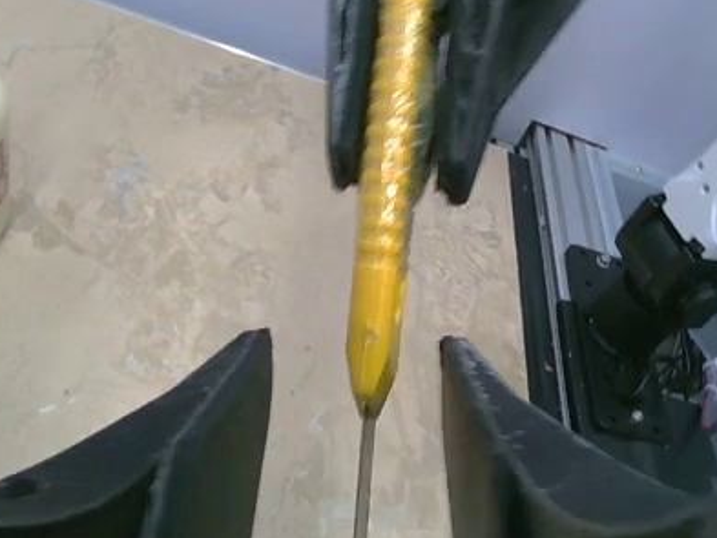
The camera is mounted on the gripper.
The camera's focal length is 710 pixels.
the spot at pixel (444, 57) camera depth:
12 cm.
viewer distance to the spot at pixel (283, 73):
72 cm.
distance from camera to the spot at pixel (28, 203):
51 cm.
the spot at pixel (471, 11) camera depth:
12 cm.
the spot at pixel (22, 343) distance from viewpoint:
45 cm.
